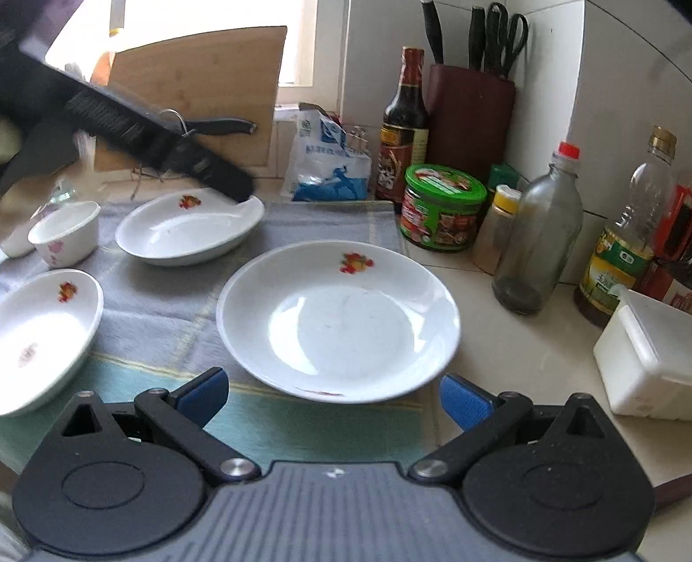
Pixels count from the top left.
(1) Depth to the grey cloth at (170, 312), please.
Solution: 0.257 metres.
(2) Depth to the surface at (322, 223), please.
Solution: 0.422 metres.
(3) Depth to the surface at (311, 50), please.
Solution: 0.530 metres.
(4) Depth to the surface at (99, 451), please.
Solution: 0.045 metres.
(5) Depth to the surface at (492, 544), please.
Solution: 0.033 metres.
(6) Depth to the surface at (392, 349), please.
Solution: 0.244 metres.
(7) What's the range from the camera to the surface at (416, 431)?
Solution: 0.189 metres.
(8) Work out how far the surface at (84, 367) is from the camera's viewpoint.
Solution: 0.193 metres.
